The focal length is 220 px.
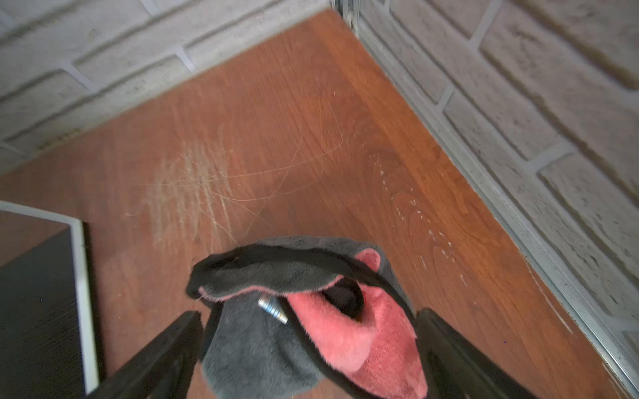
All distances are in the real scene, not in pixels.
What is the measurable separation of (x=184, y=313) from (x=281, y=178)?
19.7cm

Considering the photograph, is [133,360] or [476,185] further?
[476,185]

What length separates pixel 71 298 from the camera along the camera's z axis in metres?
0.26

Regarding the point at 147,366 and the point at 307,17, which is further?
the point at 307,17

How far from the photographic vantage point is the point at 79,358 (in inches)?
9.32

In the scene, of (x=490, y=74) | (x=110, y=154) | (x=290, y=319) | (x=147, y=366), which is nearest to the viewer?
(x=147, y=366)

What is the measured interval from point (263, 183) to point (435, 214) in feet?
0.64

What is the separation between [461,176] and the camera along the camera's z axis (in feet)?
0.79

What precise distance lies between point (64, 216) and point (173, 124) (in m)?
0.17

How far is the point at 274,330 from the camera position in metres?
0.18

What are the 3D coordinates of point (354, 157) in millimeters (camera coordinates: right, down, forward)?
(53, -44, 267)

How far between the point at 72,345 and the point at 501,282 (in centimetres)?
44.3

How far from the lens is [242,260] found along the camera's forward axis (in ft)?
0.55

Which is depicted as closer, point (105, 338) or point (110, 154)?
point (105, 338)

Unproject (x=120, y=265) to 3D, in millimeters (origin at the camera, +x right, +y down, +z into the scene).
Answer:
(-229, 78, 270)

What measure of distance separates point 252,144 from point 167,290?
0.19m

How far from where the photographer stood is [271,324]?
18.0 cm

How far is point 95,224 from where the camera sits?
0.971ft

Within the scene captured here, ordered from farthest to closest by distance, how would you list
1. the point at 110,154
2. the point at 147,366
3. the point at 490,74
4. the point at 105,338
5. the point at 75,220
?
the point at 110,154
the point at 75,220
the point at 105,338
the point at 490,74
the point at 147,366

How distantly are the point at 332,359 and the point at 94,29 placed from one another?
441 mm

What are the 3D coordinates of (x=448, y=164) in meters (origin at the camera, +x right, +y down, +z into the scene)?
(0.152, -0.033, 0.247)

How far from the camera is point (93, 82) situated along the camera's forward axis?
32.7 cm

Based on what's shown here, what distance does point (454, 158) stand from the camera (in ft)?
0.99
